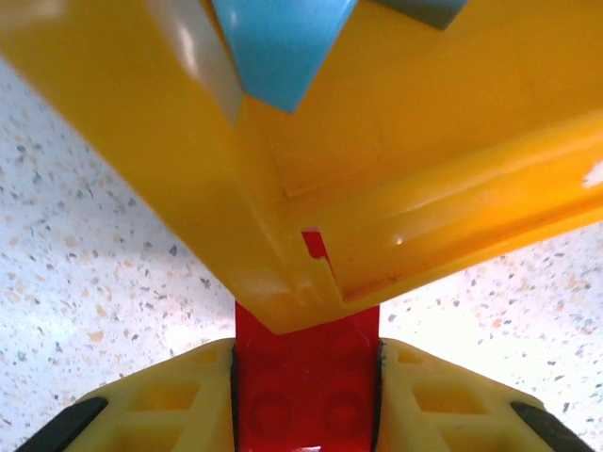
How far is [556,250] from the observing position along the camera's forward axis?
0.131 metres

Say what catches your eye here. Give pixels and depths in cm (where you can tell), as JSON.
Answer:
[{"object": "small red plastic brick", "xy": [306, 349], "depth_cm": 7.8}, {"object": "small yellow plastic bin", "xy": [396, 188]}]

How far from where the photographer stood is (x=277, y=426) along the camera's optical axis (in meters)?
0.077

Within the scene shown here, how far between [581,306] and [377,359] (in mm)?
106

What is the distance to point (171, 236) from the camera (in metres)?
0.123

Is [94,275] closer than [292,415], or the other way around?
[292,415]

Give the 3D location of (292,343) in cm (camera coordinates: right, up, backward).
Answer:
(-0.2, -2.5, -7.8)

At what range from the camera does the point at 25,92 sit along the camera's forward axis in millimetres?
112

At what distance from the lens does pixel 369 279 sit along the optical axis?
0.234ft

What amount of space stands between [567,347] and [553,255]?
0.039 meters

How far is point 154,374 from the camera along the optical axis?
0.231ft

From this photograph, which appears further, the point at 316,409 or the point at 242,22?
the point at 316,409

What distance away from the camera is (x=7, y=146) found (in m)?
0.115

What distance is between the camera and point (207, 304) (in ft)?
0.424

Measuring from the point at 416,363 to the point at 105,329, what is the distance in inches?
4.26

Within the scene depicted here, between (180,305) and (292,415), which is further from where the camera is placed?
(180,305)

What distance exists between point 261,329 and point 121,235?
7.1 cm

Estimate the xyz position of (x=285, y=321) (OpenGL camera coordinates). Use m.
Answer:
(-0.003, -0.019, -0.072)
